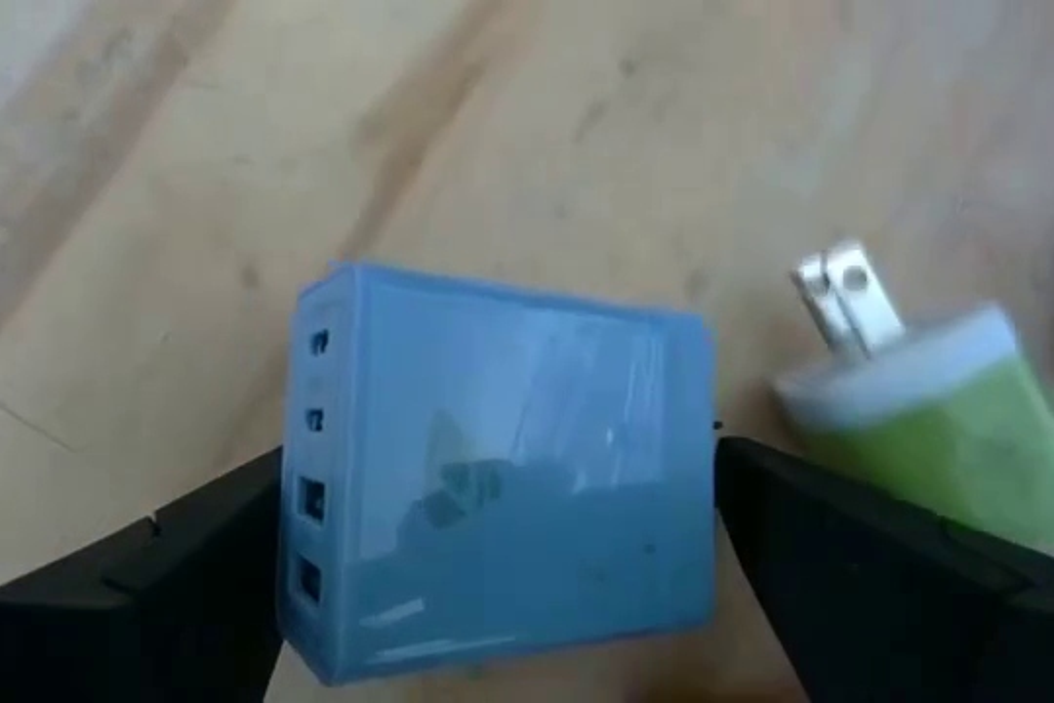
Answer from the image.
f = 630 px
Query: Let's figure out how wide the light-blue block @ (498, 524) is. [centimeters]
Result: 5.8
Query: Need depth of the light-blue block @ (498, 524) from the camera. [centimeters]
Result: 7.6
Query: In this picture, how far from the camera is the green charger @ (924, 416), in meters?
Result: 0.083
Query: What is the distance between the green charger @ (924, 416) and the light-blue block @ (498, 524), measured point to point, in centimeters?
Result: 5.9
